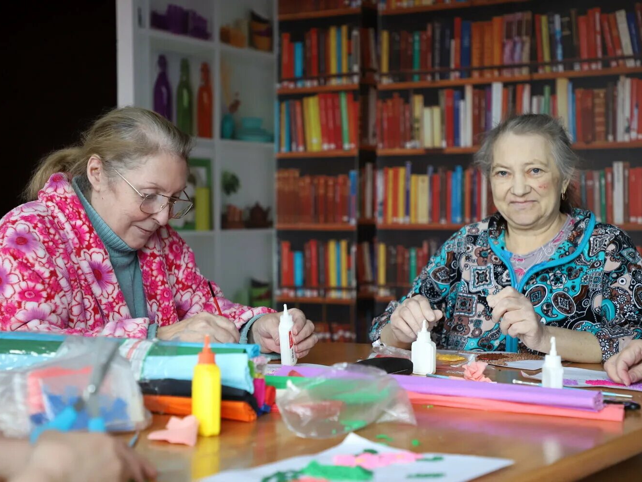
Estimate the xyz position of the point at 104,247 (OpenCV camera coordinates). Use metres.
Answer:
(-0.56, 0.02, 2.10)

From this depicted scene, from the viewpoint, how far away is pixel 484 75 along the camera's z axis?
446cm

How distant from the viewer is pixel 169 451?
1.16 metres

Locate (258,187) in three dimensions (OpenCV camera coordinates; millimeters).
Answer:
(-395, -341, 5217)

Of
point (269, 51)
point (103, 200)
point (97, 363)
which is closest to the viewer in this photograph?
point (97, 363)

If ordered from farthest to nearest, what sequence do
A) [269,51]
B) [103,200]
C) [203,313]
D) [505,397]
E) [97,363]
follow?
1. [269,51]
2. [103,200]
3. [203,313]
4. [505,397]
5. [97,363]

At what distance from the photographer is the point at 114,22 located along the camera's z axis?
4931mm

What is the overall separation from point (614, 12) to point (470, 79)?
79 centimetres

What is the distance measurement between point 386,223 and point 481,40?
1134mm

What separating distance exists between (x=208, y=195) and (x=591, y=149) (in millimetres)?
2113

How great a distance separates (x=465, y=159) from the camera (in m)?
4.55

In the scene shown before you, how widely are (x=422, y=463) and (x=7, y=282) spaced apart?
3.65 ft

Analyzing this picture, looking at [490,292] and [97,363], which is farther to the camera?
[490,292]

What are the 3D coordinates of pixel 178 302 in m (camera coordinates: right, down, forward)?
(-0.42, 0.18, 2.43)

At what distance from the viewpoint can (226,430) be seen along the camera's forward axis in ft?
4.22

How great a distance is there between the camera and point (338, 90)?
4.81 meters

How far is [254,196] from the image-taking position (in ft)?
17.0

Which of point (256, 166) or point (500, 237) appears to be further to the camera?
point (256, 166)

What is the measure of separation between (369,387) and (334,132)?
359cm

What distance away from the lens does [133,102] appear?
419 centimetres

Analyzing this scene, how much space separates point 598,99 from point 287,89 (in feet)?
5.81

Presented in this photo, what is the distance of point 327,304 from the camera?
4.91m

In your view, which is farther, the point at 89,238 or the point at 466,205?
the point at 466,205
